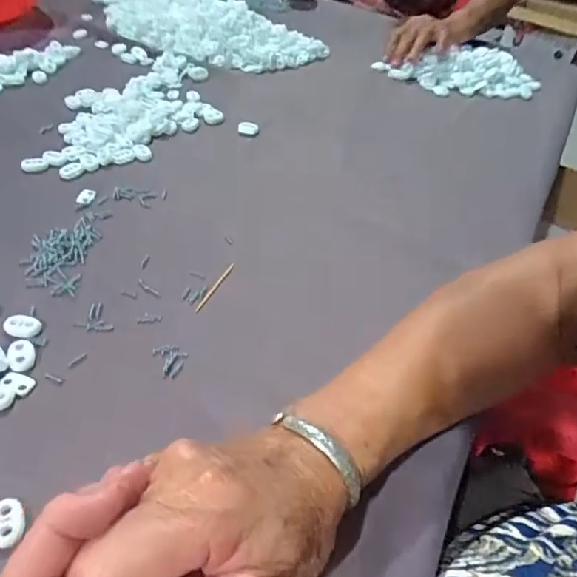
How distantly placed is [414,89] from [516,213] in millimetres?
224

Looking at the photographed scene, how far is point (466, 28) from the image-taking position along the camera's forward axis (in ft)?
2.568

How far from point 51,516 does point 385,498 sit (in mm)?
181

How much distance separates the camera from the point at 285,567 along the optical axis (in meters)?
0.177

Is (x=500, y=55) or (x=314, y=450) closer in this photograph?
(x=314, y=450)

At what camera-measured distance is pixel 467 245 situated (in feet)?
2.046

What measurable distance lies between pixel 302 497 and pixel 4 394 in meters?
0.191

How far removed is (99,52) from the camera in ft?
2.078

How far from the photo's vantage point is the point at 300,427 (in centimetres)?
23.5

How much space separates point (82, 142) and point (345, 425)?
38.7 cm

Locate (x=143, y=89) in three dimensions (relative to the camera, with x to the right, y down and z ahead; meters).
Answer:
(-0.166, -0.227, 0.580)

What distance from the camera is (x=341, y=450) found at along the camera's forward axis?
233mm

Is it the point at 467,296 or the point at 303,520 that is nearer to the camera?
the point at 303,520

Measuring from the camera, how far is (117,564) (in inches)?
6.16

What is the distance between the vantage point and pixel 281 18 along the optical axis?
92.7 cm

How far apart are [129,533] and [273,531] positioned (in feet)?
0.158

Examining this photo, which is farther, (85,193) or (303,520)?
(85,193)

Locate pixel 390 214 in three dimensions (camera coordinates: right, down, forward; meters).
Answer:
(0.115, -0.083, 0.577)

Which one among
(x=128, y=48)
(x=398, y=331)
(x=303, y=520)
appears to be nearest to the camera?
(x=303, y=520)

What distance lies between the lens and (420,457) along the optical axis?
28.1cm

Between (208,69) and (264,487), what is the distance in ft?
1.876

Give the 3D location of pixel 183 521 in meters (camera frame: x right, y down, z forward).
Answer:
(-0.034, 0.076, 0.165)

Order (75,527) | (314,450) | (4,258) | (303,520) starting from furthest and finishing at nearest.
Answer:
1. (4,258)
2. (314,450)
3. (303,520)
4. (75,527)
